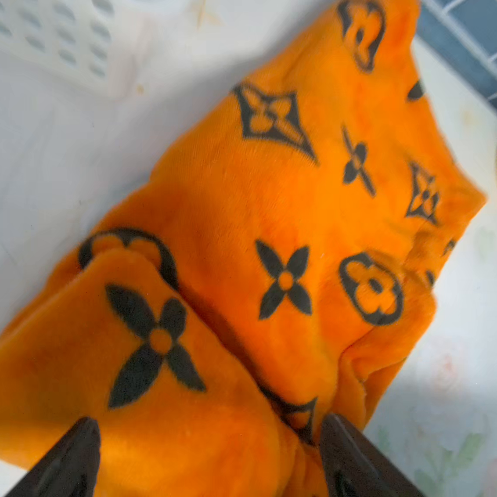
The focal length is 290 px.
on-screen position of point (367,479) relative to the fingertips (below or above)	Below
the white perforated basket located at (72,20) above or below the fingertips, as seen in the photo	Above
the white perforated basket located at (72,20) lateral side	Left
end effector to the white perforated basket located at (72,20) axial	3.5 in
